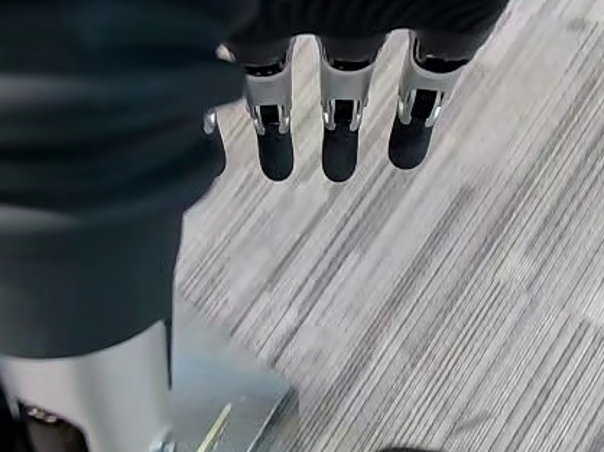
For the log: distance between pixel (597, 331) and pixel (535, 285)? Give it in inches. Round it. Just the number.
3
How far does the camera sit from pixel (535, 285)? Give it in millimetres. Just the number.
556
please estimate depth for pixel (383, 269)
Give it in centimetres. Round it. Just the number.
63
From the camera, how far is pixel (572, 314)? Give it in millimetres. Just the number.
526
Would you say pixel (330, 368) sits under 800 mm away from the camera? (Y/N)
Y
